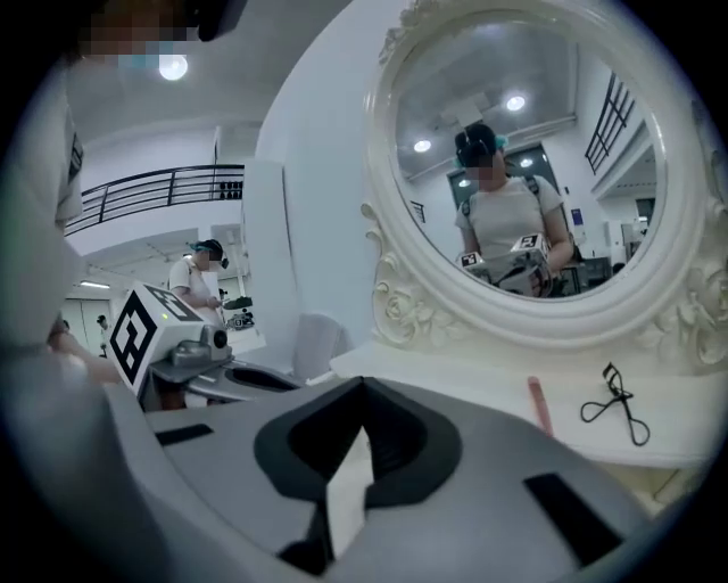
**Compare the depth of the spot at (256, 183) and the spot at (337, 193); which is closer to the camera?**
the spot at (337, 193)

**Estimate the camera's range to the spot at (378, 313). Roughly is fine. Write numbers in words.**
thirty-eight centimetres

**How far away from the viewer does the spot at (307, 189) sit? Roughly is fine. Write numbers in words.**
sixty-eight centimetres

